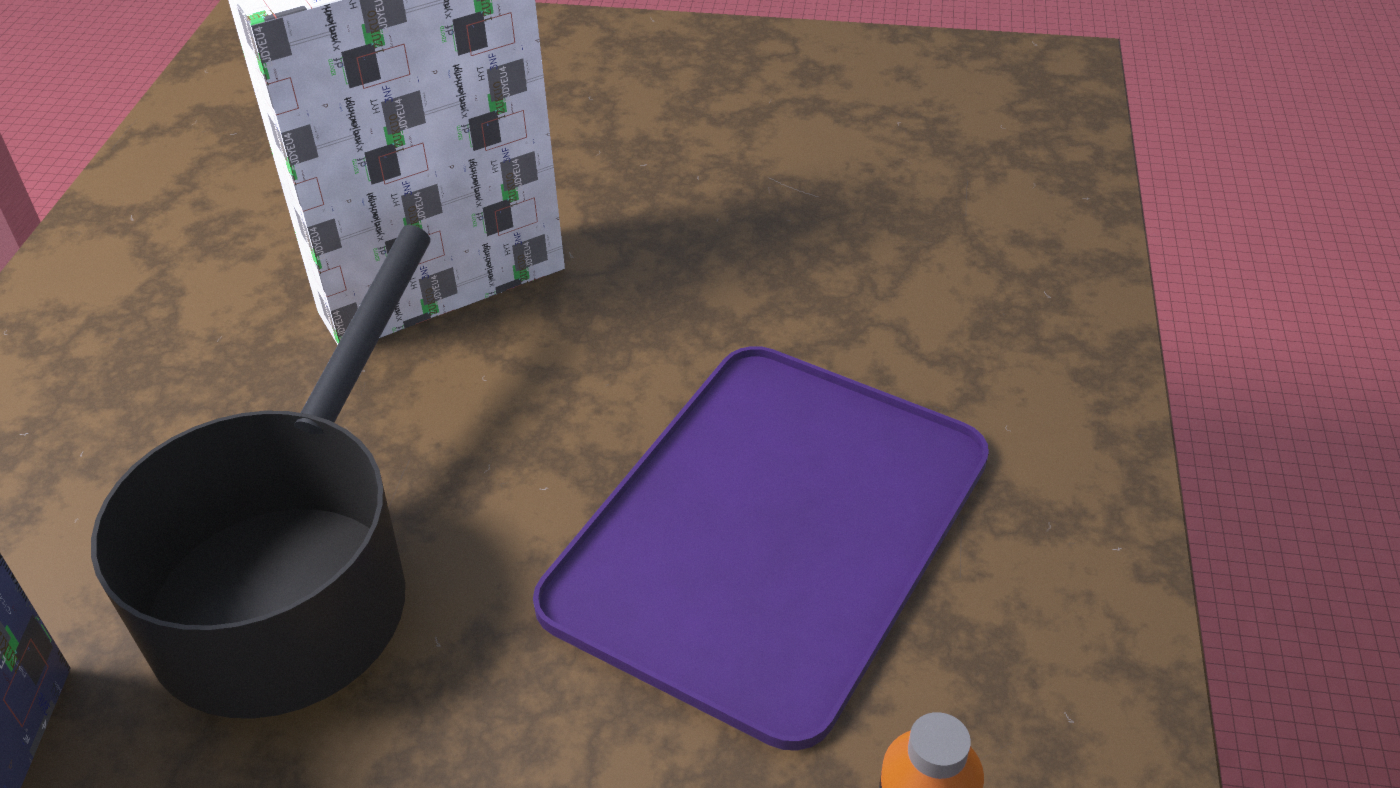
> Guess how far the pot near 263,541 is from the lens. Give it in inches.
35.5
> What is the depth value of the tray near 765,544? Give it in inches.
35.2
> how far past the surface at 178,524 is the surface at 1231,202, depth-wise
Give it in inches.
70.1
> Give me the direct distance from the tray near 765,544 to the surface at 787,552. Give it in inches.
0.6
> I want to know how far the pot near 263,541 is from the surface at 220,390. Give it in inches.
6.5
